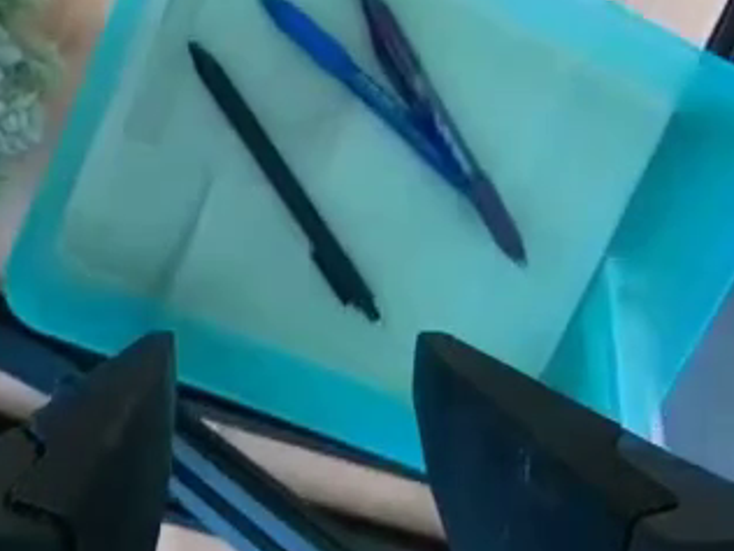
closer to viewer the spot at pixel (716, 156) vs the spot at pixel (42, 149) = spot at pixel (42, 149)
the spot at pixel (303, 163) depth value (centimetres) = 32.8
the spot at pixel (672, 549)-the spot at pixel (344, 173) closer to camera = spot at pixel (672, 549)
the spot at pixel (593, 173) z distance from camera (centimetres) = 36.7
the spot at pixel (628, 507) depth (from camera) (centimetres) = 6.6
